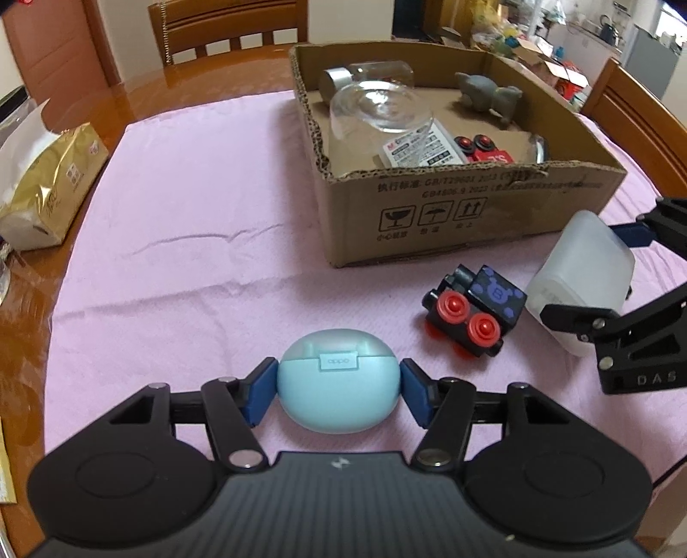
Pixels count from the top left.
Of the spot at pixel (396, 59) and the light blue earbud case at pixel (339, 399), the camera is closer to the light blue earbud case at pixel (339, 399).
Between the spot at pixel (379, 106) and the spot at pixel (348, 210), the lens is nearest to the spot at pixel (379, 106).
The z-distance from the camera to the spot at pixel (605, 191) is 18.2 cm.
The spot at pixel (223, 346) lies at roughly 17.7 cm from the camera.
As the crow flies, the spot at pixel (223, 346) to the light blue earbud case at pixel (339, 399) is 8.4 cm.
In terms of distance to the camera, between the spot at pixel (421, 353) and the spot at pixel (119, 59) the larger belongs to the spot at pixel (119, 59).
